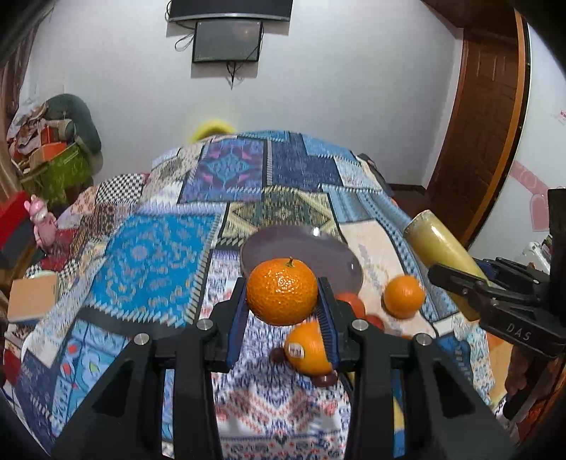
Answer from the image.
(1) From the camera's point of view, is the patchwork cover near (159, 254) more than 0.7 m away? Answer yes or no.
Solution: no
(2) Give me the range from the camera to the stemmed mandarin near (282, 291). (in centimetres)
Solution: 9.9 cm
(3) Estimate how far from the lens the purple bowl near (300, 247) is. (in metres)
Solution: 0.372 m
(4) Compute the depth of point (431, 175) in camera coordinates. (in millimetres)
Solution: 1912 mm
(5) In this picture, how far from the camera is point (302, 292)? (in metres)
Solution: 0.101 m
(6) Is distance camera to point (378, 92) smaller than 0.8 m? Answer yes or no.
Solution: no
